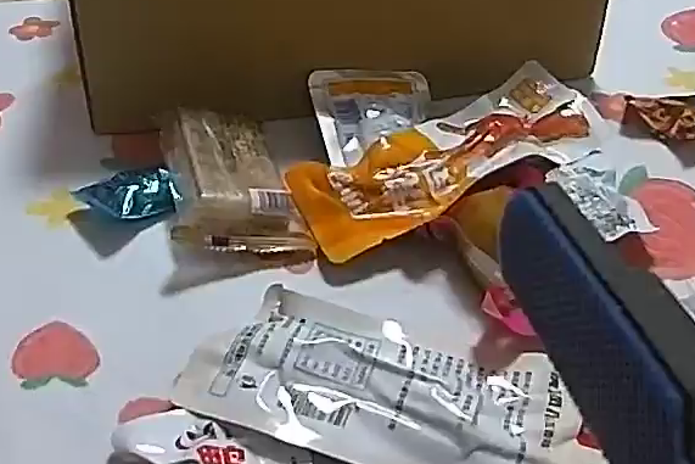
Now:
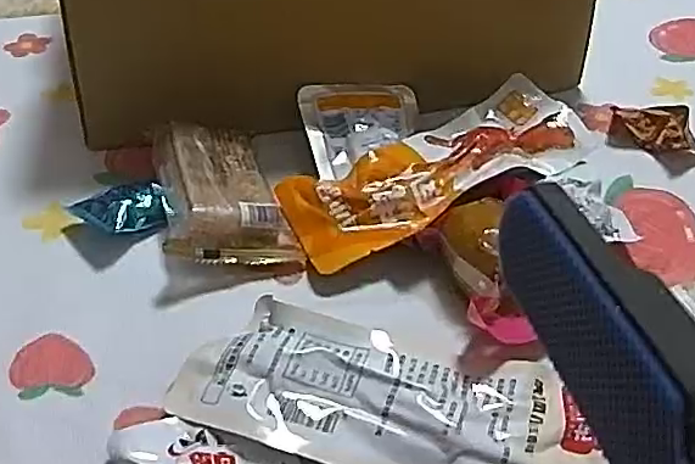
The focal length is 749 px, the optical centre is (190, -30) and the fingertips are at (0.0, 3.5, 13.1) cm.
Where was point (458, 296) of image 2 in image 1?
[473, 286]
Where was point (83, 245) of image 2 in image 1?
[88, 231]
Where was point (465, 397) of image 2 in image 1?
[480, 390]
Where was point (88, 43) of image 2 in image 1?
[94, 25]
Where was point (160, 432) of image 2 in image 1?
[167, 425]
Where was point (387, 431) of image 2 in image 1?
[401, 425]
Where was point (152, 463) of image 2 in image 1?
[159, 456]
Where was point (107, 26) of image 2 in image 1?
[115, 8]
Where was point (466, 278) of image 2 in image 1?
[482, 268]
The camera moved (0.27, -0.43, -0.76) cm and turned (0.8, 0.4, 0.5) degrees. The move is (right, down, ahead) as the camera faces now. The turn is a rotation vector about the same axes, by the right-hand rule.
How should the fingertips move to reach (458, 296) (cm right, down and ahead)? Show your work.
Match in image 1: (473, 286)
Lens distortion: too large to triangulate
Depth ≈ 28.7 cm
Right of the camera ≈ 11.6 cm
Down from the camera ≈ 14.1 cm
From the fingertips = (right, down, depth) − fingertips = (11.6, 14.1, 28.7) − (0.0, 3.5, 13.1) = (11.6, 10.6, 15.6) cm
If I closed now, would that point be between the fingertips? no
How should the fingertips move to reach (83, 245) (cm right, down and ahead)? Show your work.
Match in image 1: (88, 231)
Lens distortion: too large to triangulate
Depth ≈ 34.0 cm
Right of the camera ≈ -5.2 cm
Down from the camera ≈ 13.2 cm
From the fingertips = (right, down, depth) − fingertips = (-5.2, 13.2, 34.0) − (0.0, 3.5, 13.1) = (-5.2, 9.7, 20.9) cm
If I closed now, would that point be between the fingertips? no
